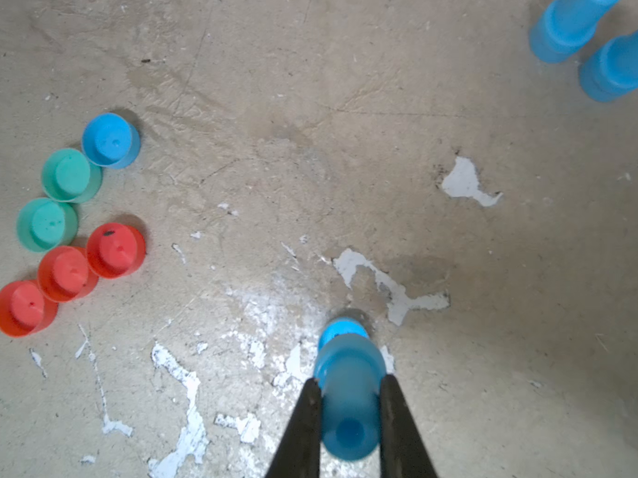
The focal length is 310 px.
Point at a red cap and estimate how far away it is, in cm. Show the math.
Position in the image: (117, 245)
Edge pixels: (86, 250), (145, 250)
Size in the image = 145 - 86 = 59 px
Real size ≈ 3.1 cm
Distance = focal length × real size / size in the image = 310 × 3.1 / 59 = 16.3 cm
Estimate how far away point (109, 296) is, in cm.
16.4
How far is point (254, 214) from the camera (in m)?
0.17
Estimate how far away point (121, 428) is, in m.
0.16
